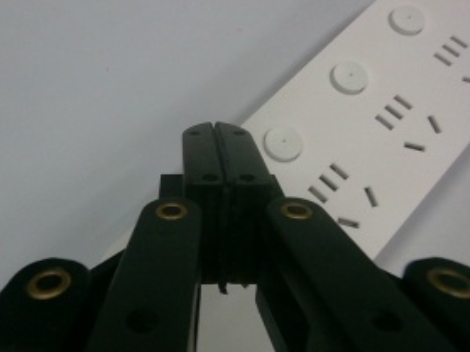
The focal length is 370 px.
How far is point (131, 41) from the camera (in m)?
0.200
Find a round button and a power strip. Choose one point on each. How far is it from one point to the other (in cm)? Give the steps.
Round button: at (404, 16), depth ≈ 16.3 cm
Power strip: at (362, 131), depth ≈ 14.7 cm
Difference across the image ≈ 6.0 cm
Depth difference = 16.3 - 14.7 = 1.6 cm
Distance = sqrt(difference across the image^2 + depth difference^2) = sqrt(6.0^2 + 1.6^2) = 6.2 cm
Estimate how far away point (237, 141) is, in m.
0.103
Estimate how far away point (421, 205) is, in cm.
16.5
